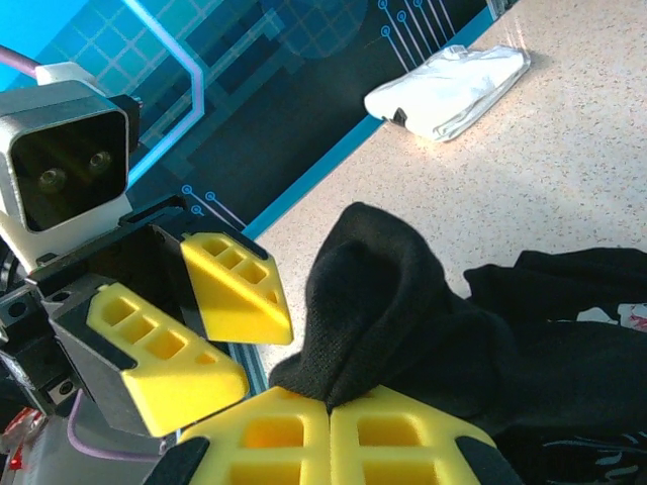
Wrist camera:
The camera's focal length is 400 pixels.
Camera-to-point (545, 88) range (cm)? No need to be exact.
Answer: About 51 centimeters
please estimate depth for point (227, 229)
Use cm. No need to be exact.
Answer: About 19 centimeters
So how far away from us is point (469, 279) in this picture (cm)? No need to be exact.
Answer: About 37 centimeters
Of point (553, 446) and point (241, 137), which one is farther from the camera?
Answer: Point (241, 137)
Hey, which is nearer the camera, point (234, 219) or point (139, 455)?
Answer: Point (139, 455)
